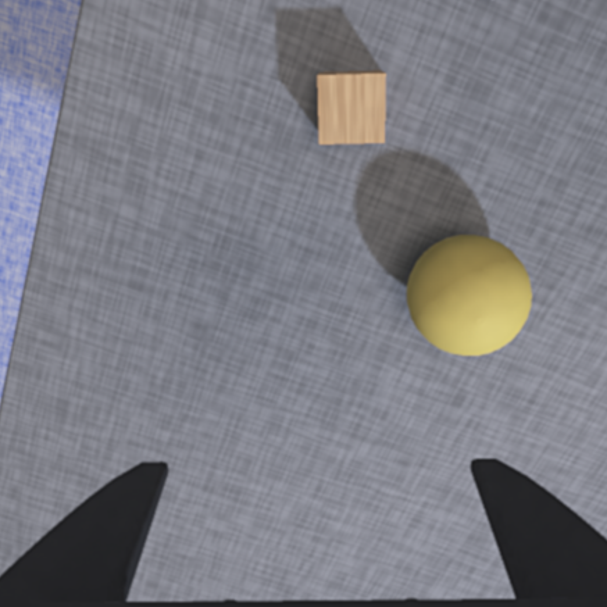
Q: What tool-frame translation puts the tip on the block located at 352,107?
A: 1.7 cm to the right, 8.0 cm up, 17.4 cm forward
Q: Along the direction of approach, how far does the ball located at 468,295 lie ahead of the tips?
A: 14.1 cm
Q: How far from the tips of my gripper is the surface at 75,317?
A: 26.9 cm
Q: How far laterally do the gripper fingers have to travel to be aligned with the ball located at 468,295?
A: 7.6 cm to the right
